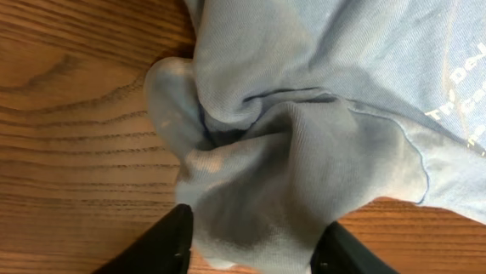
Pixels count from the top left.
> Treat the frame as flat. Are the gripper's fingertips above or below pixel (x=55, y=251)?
above
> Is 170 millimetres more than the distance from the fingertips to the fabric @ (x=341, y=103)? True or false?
true
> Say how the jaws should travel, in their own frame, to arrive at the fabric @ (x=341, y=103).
right: 45 millimetres, up: 20 millimetres, forward: 56 millimetres
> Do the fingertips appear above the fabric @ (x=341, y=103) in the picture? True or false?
false
